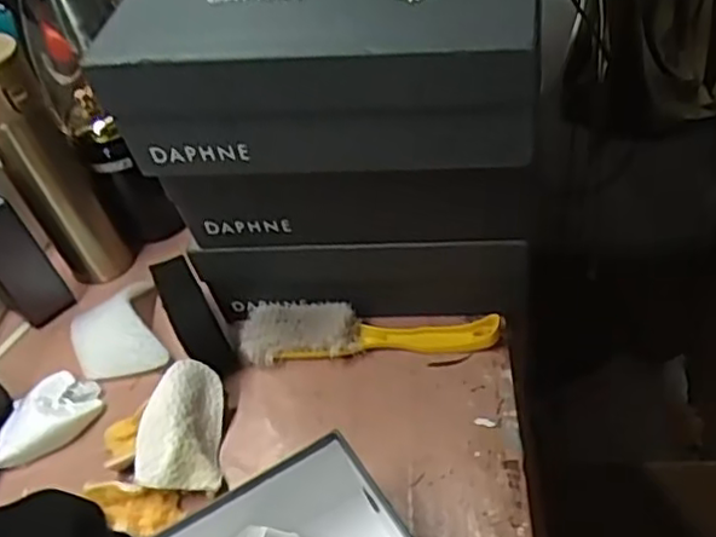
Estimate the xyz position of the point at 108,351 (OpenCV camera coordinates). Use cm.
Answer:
(-22.1, 7.9, 71.8)

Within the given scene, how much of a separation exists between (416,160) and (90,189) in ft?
1.229

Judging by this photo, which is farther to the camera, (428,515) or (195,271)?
(195,271)

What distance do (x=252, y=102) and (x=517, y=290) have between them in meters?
0.283

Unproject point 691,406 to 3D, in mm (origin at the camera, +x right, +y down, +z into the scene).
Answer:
(572, 235, 1193)

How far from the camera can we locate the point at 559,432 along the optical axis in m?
1.232

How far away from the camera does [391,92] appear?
51.0cm

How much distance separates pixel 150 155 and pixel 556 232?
0.573 metres

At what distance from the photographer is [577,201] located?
94.5cm

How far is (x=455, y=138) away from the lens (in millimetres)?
528

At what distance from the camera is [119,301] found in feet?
2.429

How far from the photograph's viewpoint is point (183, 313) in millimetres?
719

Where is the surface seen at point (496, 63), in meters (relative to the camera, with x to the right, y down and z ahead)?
(0.090, -0.128, 0.481)

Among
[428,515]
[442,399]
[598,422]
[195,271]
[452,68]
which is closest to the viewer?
[452,68]

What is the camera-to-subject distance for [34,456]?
661 millimetres

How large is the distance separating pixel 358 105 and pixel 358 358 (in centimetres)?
24.5

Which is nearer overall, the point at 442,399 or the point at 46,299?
the point at 442,399

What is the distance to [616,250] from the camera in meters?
1.014

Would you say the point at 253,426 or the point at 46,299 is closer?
the point at 253,426

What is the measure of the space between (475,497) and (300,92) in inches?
12.60

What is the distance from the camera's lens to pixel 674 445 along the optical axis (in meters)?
1.152

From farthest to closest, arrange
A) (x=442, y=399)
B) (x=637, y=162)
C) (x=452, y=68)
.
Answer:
(x=637, y=162), (x=442, y=399), (x=452, y=68)

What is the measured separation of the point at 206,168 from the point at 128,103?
0.216 ft
